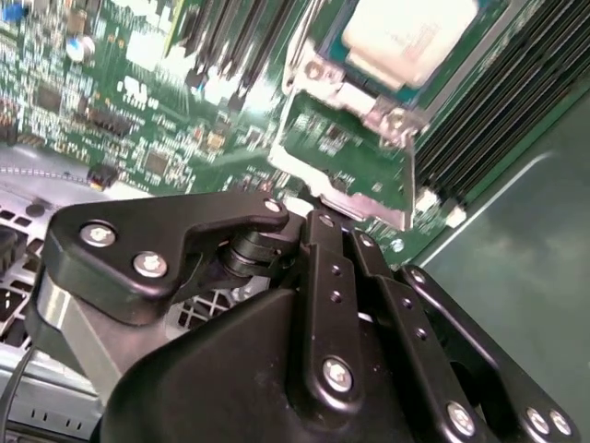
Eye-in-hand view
- camera-nearest of the cpu cover seen at (355,97) and the spot at (452,266): The cpu cover seen at (355,97).
- which farther the spot at (294,16) or the spot at (222,262): The spot at (294,16).
- depth at the spot at (533,400): 86 mm.
